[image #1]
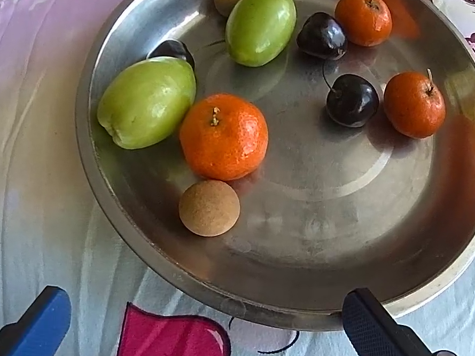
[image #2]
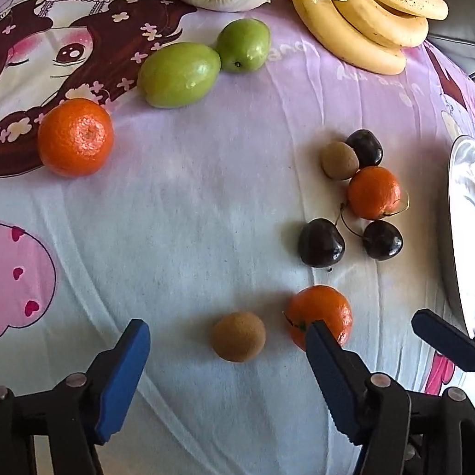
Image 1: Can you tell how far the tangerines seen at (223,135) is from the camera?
0.138 m
